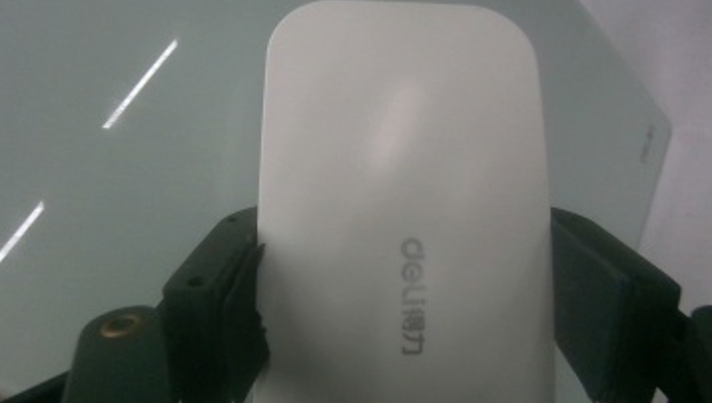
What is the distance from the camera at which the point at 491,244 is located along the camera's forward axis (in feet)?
0.27

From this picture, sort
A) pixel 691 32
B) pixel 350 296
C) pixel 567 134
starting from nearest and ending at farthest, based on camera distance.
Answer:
pixel 350 296, pixel 567 134, pixel 691 32

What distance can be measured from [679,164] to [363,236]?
0.20m

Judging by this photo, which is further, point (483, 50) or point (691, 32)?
point (691, 32)

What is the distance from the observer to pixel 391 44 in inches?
3.50

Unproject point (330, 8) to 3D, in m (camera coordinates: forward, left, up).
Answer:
(0.091, 0.005, 0.040)

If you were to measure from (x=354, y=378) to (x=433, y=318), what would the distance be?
18mm

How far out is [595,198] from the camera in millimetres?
178

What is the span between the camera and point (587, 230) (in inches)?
3.26

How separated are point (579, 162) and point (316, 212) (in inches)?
5.34

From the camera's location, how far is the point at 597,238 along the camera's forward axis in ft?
0.26

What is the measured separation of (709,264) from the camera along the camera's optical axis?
0.564 ft

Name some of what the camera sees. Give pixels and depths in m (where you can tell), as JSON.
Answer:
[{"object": "eraser", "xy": [405, 218], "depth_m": 0.083}, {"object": "board", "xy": [86, 170]}]

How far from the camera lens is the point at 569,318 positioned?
80mm

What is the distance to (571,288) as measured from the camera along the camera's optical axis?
0.08m

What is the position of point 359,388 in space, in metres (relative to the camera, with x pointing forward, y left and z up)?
(0.077, -0.001, -0.034)

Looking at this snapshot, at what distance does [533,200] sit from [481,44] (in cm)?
3.4

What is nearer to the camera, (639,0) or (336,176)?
(336,176)
